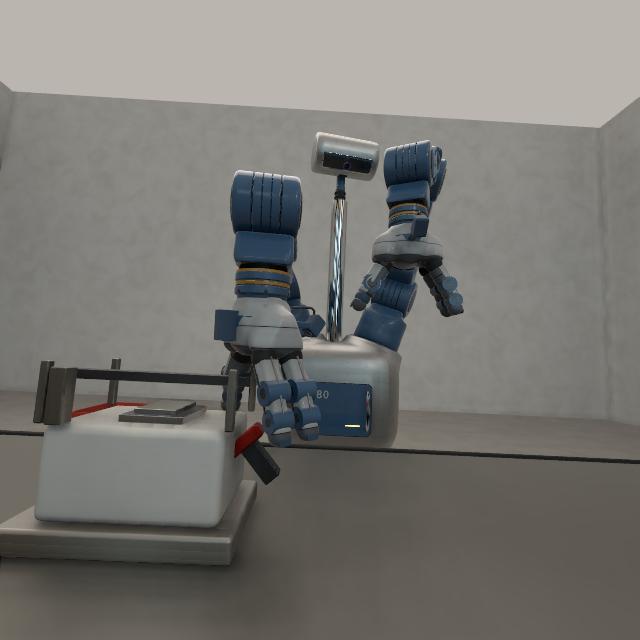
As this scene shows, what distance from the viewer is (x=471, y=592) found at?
10.09 inches

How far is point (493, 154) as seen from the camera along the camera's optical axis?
7074 mm

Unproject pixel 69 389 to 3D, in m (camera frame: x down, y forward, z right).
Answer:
(0.062, 0.292, -0.222)

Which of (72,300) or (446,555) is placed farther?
(72,300)

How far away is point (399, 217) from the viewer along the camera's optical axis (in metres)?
0.50

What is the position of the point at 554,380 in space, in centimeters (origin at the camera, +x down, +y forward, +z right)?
(121.2, 662.5, 470.0)

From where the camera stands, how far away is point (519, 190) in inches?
275.82

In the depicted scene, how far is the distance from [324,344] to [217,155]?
7.34 m

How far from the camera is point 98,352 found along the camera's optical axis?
649.7 centimetres

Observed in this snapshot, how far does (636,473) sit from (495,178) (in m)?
7.90

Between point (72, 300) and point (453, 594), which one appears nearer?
point (453, 594)

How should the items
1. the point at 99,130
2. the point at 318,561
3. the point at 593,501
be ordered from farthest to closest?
the point at 99,130 → the point at 593,501 → the point at 318,561

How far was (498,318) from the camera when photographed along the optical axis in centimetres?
672.6

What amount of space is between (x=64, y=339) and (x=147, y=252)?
233.5cm

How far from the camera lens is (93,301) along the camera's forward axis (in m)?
6.59

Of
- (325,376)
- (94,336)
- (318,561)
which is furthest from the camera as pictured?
(94,336)

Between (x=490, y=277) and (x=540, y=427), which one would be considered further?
(x=490, y=277)

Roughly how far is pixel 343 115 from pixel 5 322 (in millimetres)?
8060

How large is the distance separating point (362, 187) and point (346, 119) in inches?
61.24

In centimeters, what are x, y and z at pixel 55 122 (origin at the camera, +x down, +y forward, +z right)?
(-414.9, 694.5, -555.7)

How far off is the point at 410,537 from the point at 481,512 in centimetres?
12.0

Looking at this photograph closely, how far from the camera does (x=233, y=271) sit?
22.014ft

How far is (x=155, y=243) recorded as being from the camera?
673.4 centimetres
